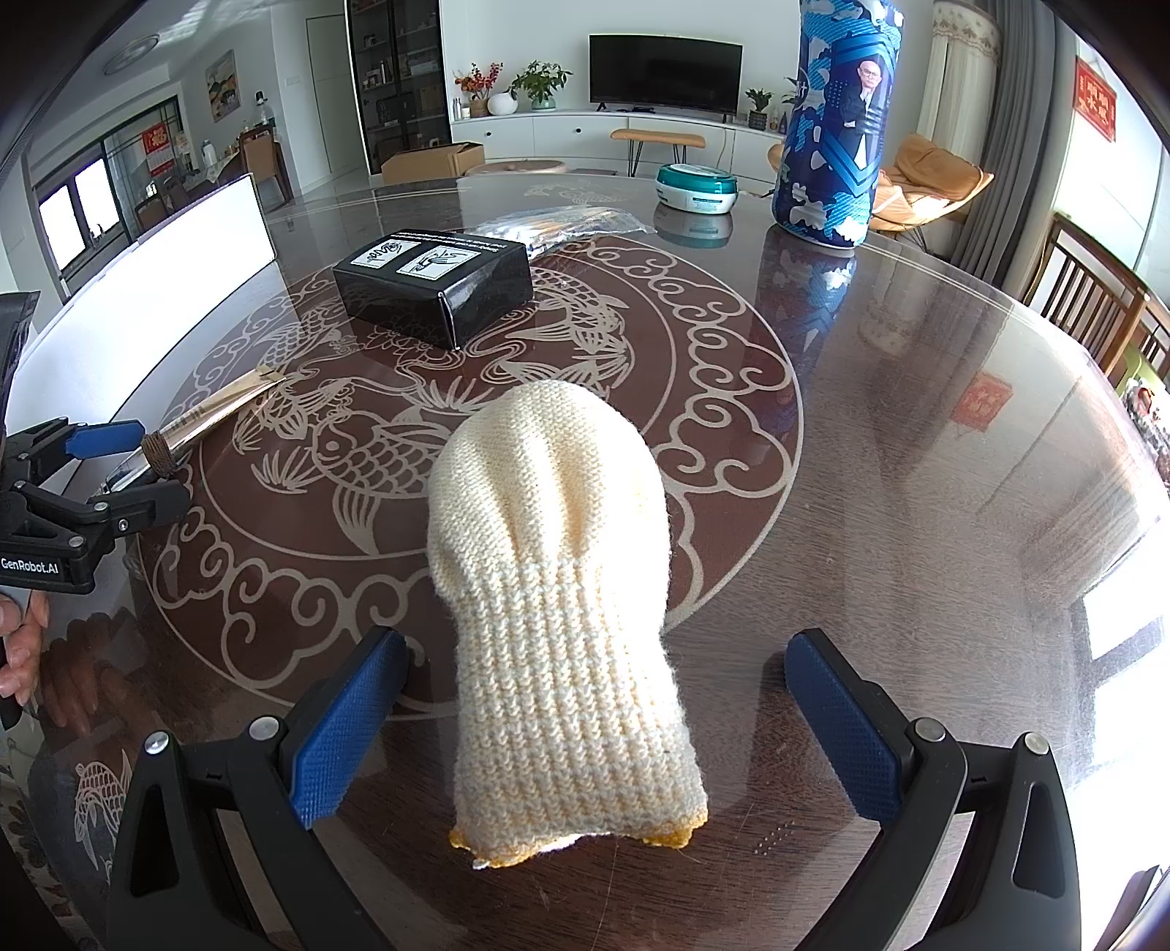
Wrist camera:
Jaw opening for the knitted glove at (556, 585)? Round it. Reply in plain English.
Answer: About 4 centimetres.
Which one is more distant from the lens: the knitted glove at (556, 585) or the small teal tin at (695, 186)? Reply in plain English.
Answer: Looks like the small teal tin.
What distance separates the small teal tin at (695, 186) from the knitted glove at (556, 585)? Round it. Reply in plain English.
Answer: Best guess: 36 centimetres.
